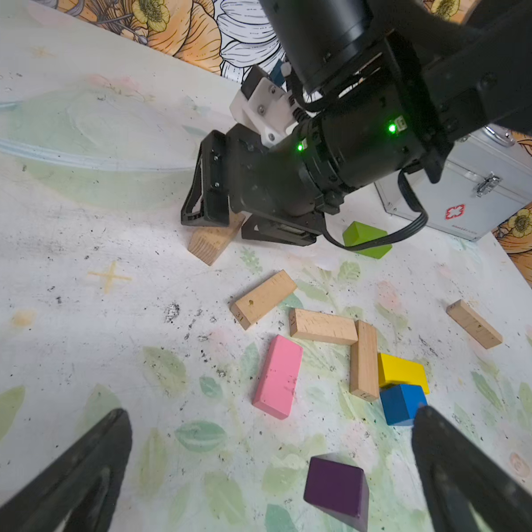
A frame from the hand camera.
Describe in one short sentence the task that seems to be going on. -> A robot arm seems to be picking up or arranging blocks on a table.
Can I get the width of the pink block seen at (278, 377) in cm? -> The pink block seen at (278, 377) measures 3.2 centimetres across.
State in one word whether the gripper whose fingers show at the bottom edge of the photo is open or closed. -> Open
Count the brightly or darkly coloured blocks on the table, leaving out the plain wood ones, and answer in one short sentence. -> There are five coloured blocks.
